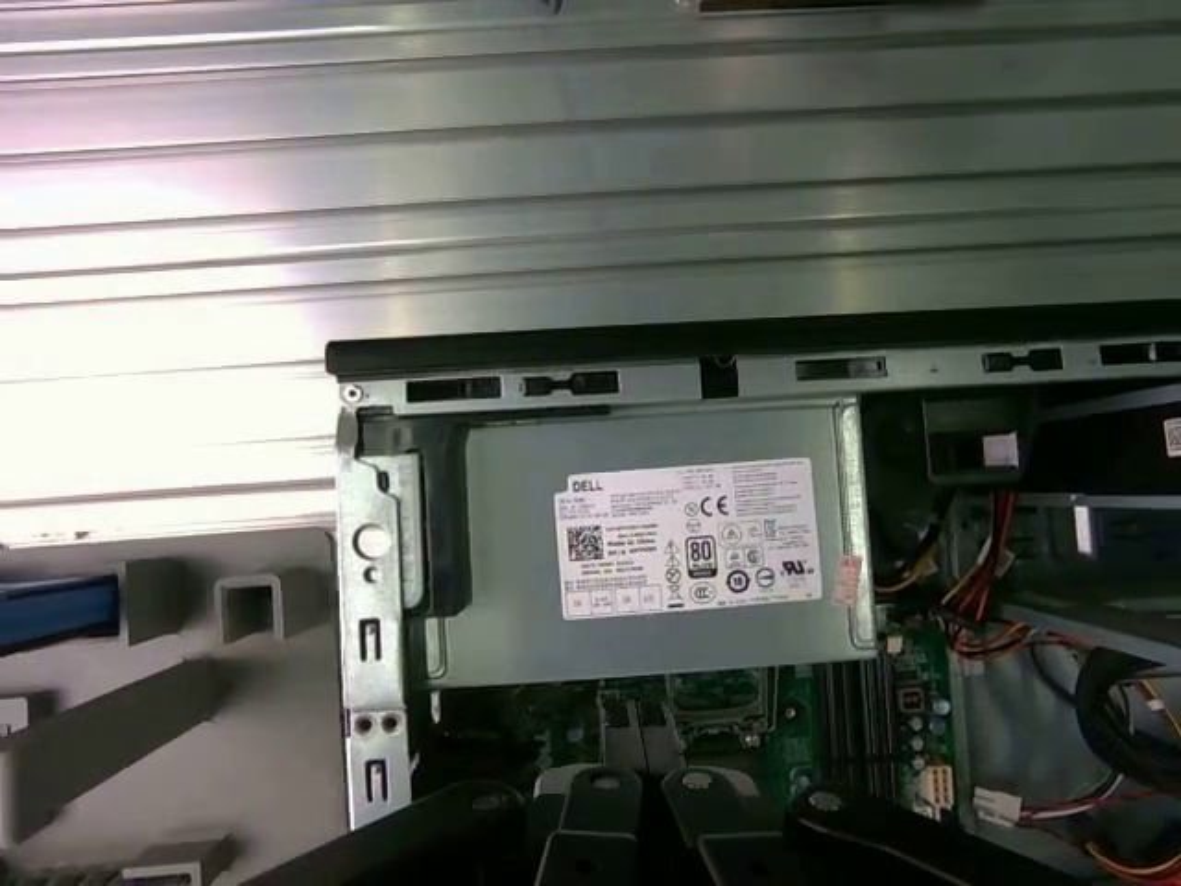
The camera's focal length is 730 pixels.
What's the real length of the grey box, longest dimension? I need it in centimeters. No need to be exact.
12
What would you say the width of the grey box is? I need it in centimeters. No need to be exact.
8
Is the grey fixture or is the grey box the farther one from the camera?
grey fixture
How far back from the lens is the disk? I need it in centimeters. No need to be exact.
29
